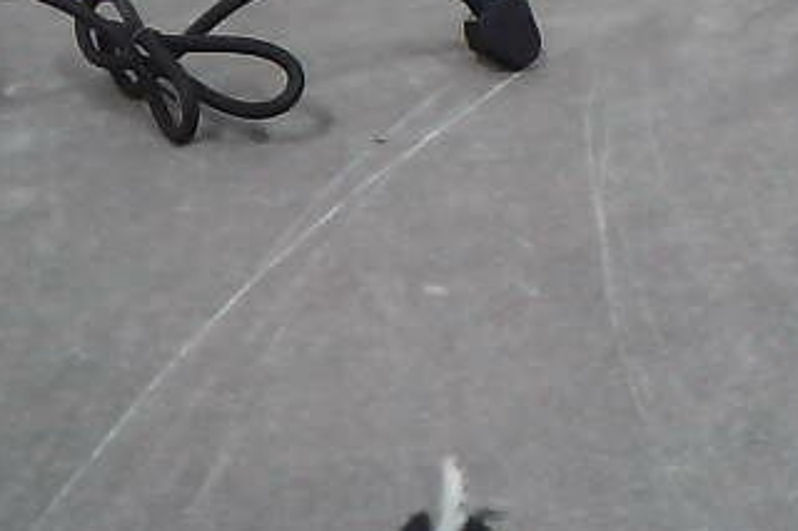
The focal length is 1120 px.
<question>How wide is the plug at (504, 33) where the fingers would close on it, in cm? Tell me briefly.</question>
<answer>Width-wise, the plug at (504, 33) comes in at 3.5 cm.</answer>
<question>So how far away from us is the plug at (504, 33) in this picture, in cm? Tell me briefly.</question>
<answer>The plug at (504, 33) lies at roughly 54.9 cm from the camera.</answer>
